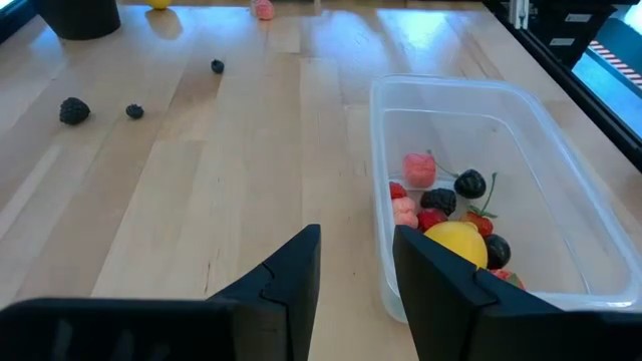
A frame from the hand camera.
Given that the dark bumpy berry won't move, must the gathered produce go left or right to reach it? -> left
For reaching the gathered produce, does the dark bumpy berry go up or down in the picture? -> down
